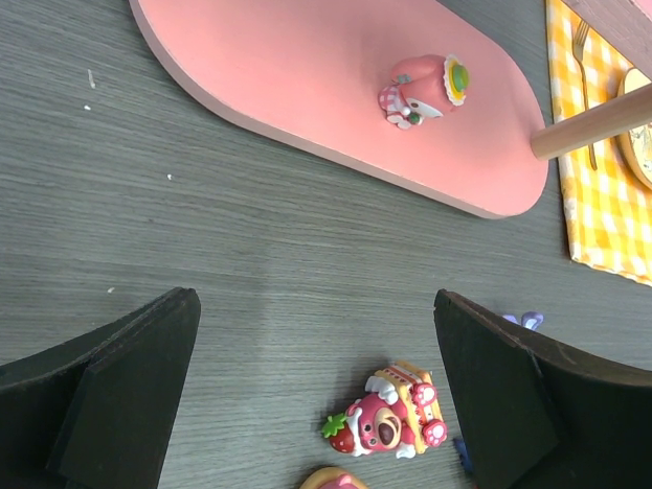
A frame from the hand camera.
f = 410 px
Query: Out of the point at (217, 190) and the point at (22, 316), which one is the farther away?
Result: point at (217, 190)
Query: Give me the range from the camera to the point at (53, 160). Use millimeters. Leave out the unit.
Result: 211
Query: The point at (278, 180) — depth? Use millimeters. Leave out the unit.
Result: 279
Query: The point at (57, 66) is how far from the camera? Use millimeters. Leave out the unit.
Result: 219
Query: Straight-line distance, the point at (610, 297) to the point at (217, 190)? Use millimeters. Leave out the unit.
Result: 485
